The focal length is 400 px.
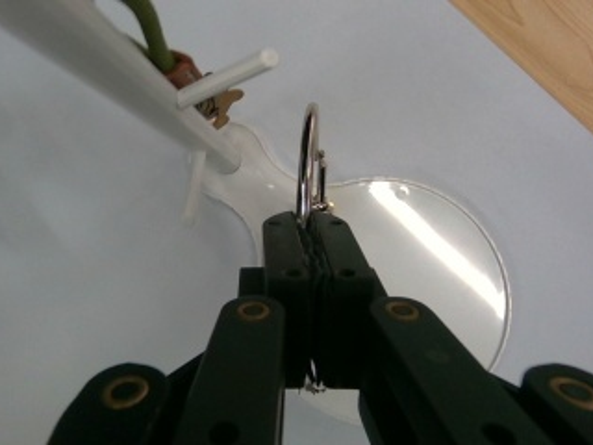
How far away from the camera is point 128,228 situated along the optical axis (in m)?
0.31

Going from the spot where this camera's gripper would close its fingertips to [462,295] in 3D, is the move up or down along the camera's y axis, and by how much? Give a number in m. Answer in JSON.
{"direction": "down", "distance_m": 0.040}

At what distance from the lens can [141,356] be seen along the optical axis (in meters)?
0.30

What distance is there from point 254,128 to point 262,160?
0.03 metres

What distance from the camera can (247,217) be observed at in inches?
11.25

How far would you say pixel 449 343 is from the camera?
6.6 centimetres

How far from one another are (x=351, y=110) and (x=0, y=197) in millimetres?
293

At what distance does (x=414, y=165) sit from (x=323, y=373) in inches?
8.97

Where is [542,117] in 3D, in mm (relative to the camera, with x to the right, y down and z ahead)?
(165, -71, 283)

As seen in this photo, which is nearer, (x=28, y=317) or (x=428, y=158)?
(x=428, y=158)

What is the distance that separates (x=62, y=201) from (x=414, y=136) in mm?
277

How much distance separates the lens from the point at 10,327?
12.28 inches

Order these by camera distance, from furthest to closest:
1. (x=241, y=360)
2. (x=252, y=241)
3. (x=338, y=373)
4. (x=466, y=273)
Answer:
(x=252, y=241)
(x=466, y=273)
(x=338, y=373)
(x=241, y=360)

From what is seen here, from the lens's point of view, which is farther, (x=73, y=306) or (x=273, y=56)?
(x=73, y=306)

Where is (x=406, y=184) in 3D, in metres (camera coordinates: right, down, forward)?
(0.075, -0.026, 0.283)

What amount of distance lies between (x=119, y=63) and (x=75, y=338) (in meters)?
0.26

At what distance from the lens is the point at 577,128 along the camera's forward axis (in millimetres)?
282

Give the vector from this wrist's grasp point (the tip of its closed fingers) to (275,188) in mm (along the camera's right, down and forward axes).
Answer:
(-16, -33, 173)

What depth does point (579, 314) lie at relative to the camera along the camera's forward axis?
10.91 inches

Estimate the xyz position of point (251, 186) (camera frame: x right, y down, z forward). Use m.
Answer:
(-0.033, -0.026, 0.288)

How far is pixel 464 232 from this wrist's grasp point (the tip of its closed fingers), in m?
0.20

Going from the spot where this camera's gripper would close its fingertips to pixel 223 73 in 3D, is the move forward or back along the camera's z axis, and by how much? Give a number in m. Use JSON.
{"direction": "forward", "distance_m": 0.030}

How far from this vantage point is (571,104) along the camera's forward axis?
305mm

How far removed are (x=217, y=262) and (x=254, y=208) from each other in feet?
0.17

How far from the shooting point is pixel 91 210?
309 millimetres

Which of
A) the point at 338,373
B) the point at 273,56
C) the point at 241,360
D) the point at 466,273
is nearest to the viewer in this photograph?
the point at 241,360

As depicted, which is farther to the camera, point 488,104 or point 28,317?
point 28,317
